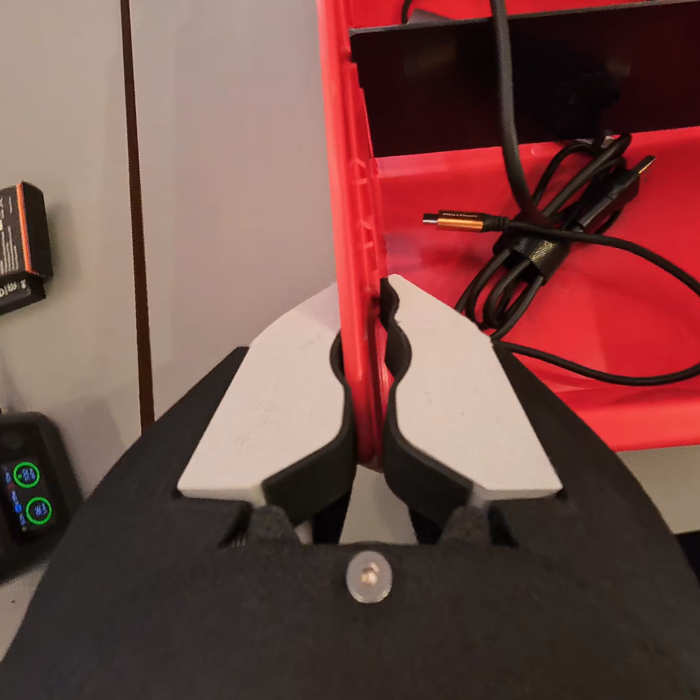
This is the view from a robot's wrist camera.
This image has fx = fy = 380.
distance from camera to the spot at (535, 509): 0.062 metres
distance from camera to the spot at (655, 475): 0.178 metres
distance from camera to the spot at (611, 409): 0.130 metres
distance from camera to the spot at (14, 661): 0.052 metres
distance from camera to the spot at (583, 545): 0.057 metres
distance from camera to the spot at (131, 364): 0.223 metres
